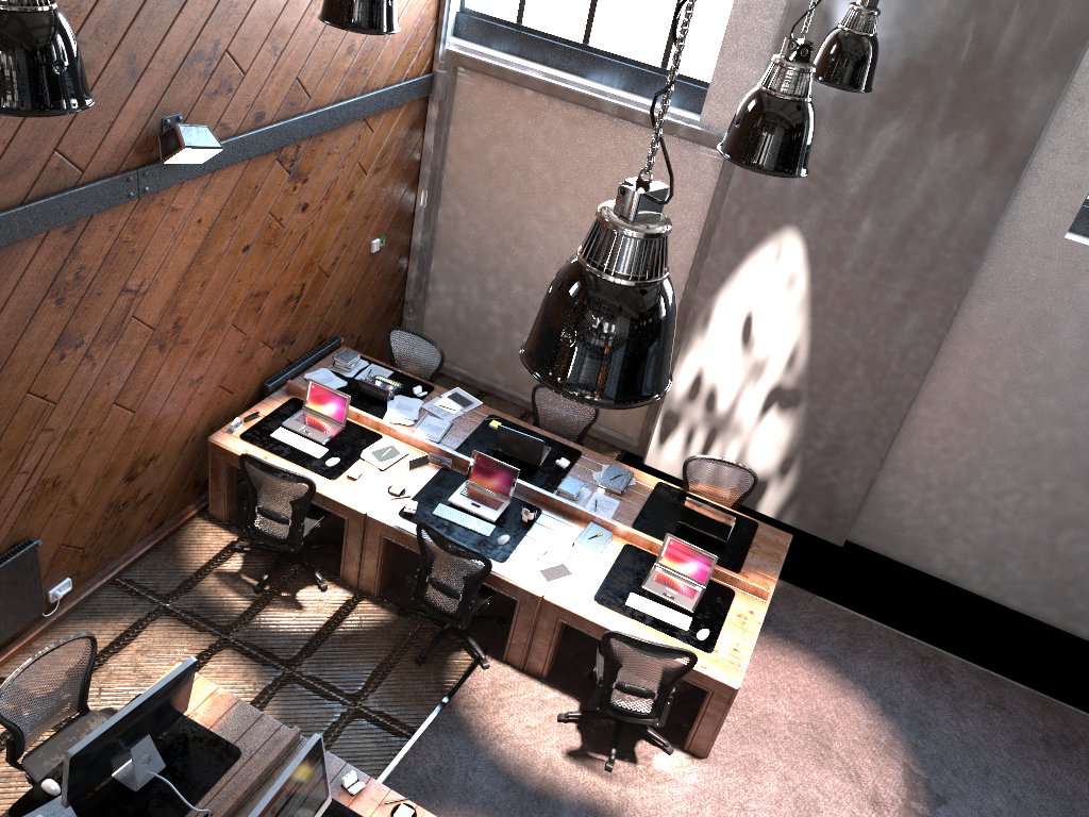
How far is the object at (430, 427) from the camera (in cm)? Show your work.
Edge pixels: (417, 421), (445, 433)
True span ≈ 24.5 cm
Span in the image = √((445 − 417)² + (433 − 421)²) = 30 px
Focal length ≈ 940 px
Distance from the camera = focal length × true span ÷ span in the image = 940 × 24.5 ÷ 30 = 767.7 cm
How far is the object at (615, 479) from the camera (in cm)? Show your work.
Edge pixels: (593, 472), (626, 488)
True span ≈ 28.4 cm
Span in the image = √((626 − 593)² + (488 − 472)²) = 37 px
Distance from the camera = focal length × true span ÷ span in the image = 940 × 28.4 ÷ 37 = 721.5 cm
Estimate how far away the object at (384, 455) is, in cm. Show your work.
Edge pixels: (360, 457), (408, 448)
True span ≈ 36.8 cm
Span in the image = √((408 − 360)² + (457 − 448)²) = 49 px
Distance from the camera = focal length × true span ÷ span in the image = 940 × 36.8 ÷ 49 = 706.0 cm
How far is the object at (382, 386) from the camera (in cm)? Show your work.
Edge pixels: (358, 380), (398, 393)
True span ≈ 34.7 cm
Span in the image = √((398 − 358)² + (393 − 380)²) = 42 px
Distance from the camera = focal length × true span ÷ span in the image = 940 × 34.7 ÷ 42 = 776.6 cm
